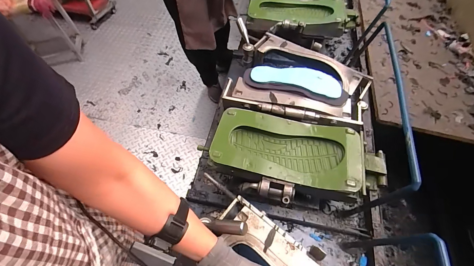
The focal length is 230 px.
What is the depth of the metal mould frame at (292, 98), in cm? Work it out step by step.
Edge pixels: (230, 68), (367, 90)
Actual size ≈ 40.8 cm
Apparent size = √((367 - 230)² + (90 - 68)²) = 139 px
Distance from the camera = focal length × actual size / apparent size = 230 × 40.8 / 139 = 67.5 cm
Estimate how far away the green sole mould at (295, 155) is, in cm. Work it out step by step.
Edge pixels: (213, 138), (364, 164)
Actual size ≈ 37.3 cm
Apparent size = √((364 - 213)² + (164 - 138)²) = 153 px
Distance from the camera = focal length × actual size / apparent size = 230 × 37.3 / 153 = 56.1 cm
